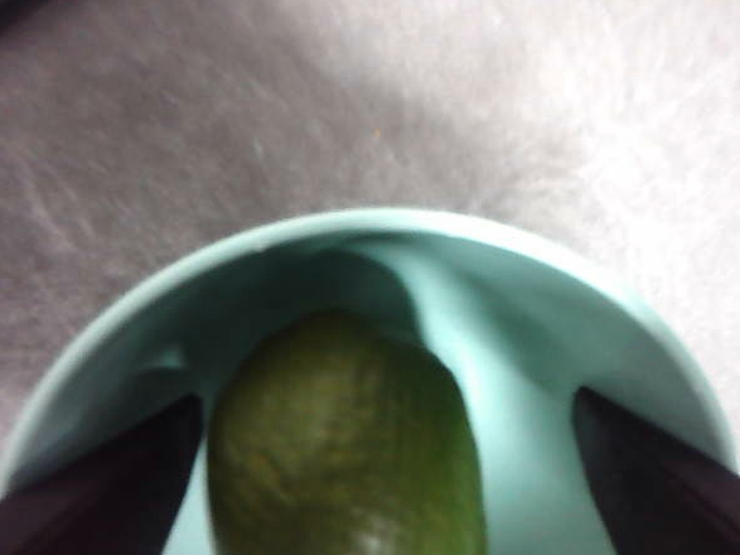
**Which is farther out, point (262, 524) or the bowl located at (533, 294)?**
Of point (262, 524) and the bowl located at (533, 294), the camera is farther from the bowl located at (533, 294).

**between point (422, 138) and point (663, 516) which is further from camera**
Of the pair point (422, 138) and point (663, 516), the one farther out is point (422, 138).

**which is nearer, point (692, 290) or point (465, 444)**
When point (692, 290) and point (465, 444) are compared by distance to the camera, the closer is point (465, 444).

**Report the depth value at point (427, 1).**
The z-distance from the camera to point (427, 1) is 14.3 cm.

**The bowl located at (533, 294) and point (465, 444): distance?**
The direct distance between the bowl located at (533, 294) and point (465, 444) works out to 3.7 cm.

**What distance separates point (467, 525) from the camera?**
Relative to the camera, point (467, 525) sits at a depth of 9.7 cm.

